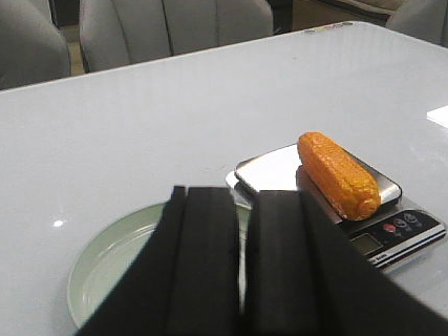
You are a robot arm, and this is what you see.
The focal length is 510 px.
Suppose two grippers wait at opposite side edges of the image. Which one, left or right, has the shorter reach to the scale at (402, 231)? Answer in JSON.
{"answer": "right"}
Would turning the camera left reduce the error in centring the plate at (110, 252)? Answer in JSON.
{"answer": "yes"}
